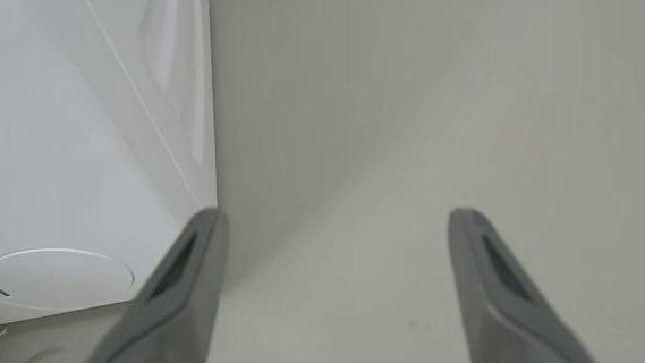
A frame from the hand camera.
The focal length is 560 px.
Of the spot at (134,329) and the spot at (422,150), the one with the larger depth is the spot at (422,150).
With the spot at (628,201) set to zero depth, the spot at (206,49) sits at 16.7 centimeters.
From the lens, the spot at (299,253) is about 54.5 centimeters away.
